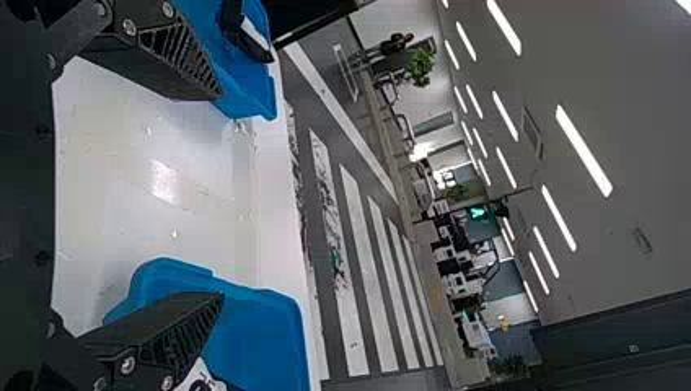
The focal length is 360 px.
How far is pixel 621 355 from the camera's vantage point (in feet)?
4.085

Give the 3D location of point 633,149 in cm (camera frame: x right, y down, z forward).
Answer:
(256.2, -40.8, 318.6)

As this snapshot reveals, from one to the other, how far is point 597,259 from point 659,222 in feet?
6.753

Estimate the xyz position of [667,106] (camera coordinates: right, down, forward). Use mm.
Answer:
(2326, -642, 2584)

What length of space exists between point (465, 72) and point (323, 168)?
578.6cm

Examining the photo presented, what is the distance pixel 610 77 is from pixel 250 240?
12.371 feet

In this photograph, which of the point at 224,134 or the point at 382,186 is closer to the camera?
the point at 224,134

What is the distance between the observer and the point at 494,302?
34.462 ft

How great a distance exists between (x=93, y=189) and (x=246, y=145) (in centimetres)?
32.1

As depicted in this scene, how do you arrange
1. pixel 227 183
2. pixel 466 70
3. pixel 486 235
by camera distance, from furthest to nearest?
pixel 486 235
pixel 466 70
pixel 227 183

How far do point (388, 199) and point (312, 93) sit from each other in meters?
2.830

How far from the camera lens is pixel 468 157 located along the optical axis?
8360 mm

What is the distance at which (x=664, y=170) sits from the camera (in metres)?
2.864

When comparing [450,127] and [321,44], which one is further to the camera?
[450,127]

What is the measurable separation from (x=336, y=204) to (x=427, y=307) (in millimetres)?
3815

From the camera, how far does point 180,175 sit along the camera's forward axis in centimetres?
45.2

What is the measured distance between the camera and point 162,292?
30.9 cm

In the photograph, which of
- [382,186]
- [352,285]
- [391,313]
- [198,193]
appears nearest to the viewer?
[198,193]

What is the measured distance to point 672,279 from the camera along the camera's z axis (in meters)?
3.313

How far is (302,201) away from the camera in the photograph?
2.746 meters

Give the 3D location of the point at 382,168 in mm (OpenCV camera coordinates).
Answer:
(612, -498, 6992)

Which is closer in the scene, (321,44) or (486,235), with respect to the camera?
(321,44)

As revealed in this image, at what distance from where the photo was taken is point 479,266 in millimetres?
10059
